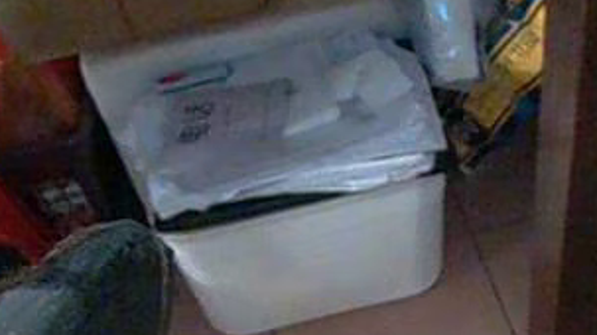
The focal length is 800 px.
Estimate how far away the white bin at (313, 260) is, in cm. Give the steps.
Real size ~ 29.9 cm
Edges: (187, 287), (442, 234)
Size in pixels = sqrt((442 - 187)**2 + (287 - 234)**2) = 260 px
Depth = focal length * real size / size in pixels = 800 * 29.9 / 260 = 92.0 cm
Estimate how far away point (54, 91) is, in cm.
101.6
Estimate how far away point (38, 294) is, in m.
0.076
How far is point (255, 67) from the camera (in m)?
0.913
